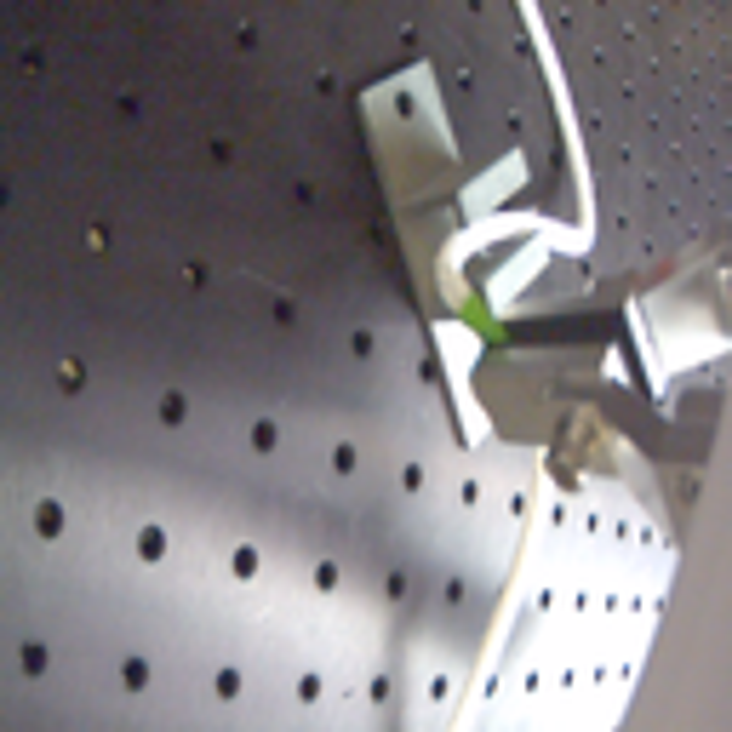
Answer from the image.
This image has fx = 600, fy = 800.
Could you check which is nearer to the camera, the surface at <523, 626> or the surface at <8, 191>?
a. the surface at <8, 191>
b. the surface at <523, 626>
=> a.
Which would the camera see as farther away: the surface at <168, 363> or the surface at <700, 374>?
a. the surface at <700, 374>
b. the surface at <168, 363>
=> a.
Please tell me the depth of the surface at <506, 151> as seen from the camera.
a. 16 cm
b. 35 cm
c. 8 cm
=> a.
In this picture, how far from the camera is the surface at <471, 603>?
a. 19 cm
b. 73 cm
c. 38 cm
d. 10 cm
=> a.
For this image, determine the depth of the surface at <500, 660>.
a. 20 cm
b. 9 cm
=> a.
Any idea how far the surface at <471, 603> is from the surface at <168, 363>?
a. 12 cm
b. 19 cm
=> a.
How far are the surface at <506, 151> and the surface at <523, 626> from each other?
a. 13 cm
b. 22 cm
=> a.
